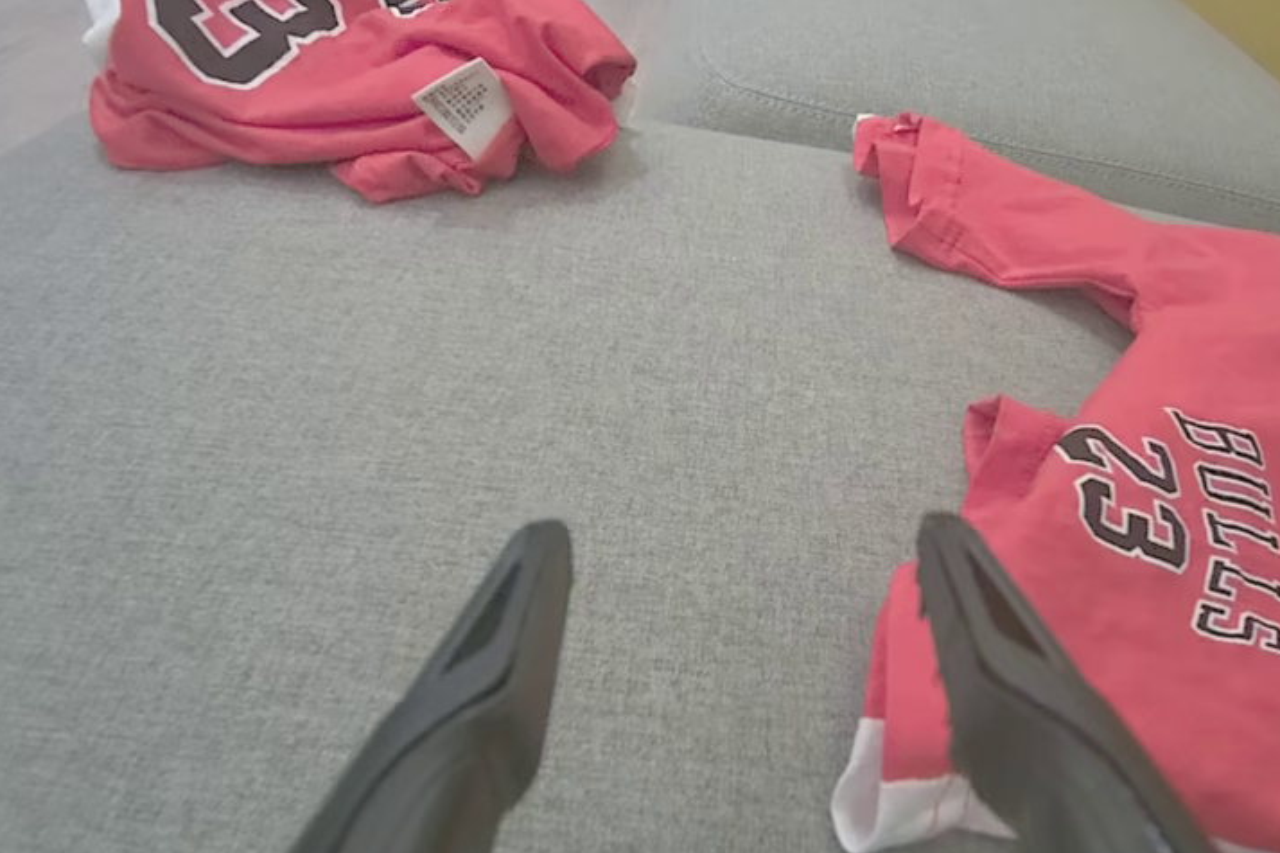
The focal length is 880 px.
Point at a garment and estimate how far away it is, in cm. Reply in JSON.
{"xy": [304, 18], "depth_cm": 32.5}
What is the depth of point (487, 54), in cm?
31.1
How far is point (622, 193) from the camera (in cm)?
32.1
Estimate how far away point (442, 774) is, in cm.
7.3
